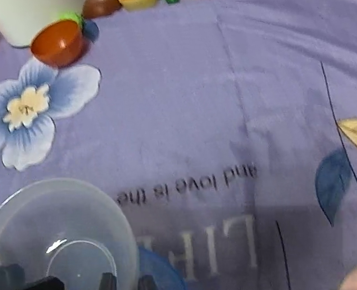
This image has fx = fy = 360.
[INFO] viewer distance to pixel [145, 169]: 301 millimetres
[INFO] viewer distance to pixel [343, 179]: 252 millimetres
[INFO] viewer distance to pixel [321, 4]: 362 millimetres
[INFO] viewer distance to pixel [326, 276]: 218 millimetres
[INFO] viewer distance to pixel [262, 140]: 289 millimetres
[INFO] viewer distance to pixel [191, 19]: 397 millimetres
